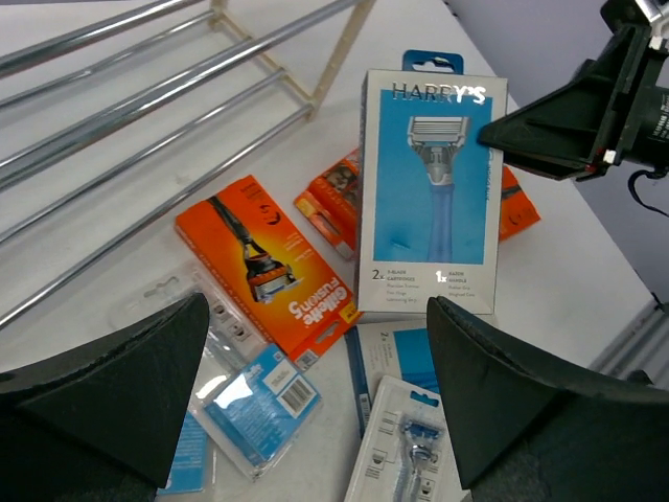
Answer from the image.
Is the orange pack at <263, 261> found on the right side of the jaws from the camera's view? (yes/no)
no
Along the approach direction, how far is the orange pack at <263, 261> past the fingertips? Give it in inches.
7.0 in
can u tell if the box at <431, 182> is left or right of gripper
right
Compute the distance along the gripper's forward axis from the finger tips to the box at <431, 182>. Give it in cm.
16.9 cm
